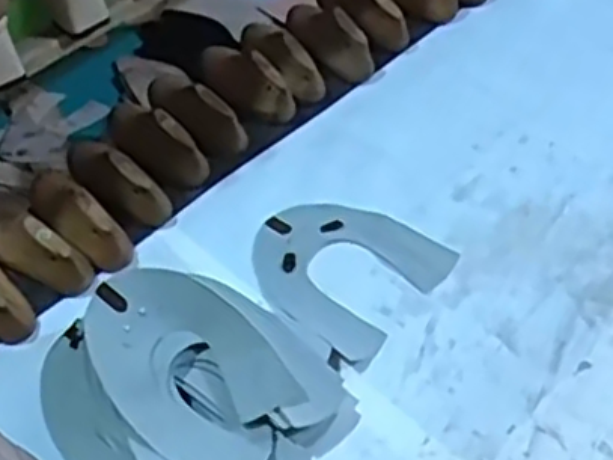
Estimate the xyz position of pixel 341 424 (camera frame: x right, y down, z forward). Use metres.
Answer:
(0.027, 0.151, 0.694)

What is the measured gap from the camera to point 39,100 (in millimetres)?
1155

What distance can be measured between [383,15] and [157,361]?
46.9 centimetres

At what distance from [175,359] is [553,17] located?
60.8 cm

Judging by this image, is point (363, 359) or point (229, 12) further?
point (229, 12)

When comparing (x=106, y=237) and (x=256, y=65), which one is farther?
(x=256, y=65)

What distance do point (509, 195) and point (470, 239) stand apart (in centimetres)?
6.4

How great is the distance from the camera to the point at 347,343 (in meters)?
0.735

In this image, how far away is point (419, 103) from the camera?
918mm

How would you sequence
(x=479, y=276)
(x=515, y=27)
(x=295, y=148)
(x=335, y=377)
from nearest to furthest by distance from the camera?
(x=335, y=377) < (x=479, y=276) < (x=295, y=148) < (x=515, y=27)

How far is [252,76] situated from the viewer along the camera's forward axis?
35.23 inches

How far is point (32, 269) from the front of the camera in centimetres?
78.6

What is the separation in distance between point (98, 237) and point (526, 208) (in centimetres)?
39.0

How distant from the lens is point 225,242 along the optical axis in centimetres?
81.8

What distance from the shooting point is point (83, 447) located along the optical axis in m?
0.652

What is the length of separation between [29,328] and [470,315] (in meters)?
0.375

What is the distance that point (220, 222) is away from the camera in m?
0.837

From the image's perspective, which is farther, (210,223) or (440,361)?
(210,223)

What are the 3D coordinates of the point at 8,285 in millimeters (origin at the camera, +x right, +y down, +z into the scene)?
(-257, 48, 763)

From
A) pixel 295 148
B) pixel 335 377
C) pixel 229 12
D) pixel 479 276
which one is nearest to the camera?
pixel 335 377

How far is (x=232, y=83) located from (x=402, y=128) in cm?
17.8

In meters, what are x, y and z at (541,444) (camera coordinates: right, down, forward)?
(0.179, 0.163, 0.681)

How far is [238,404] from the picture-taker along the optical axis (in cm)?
67.3
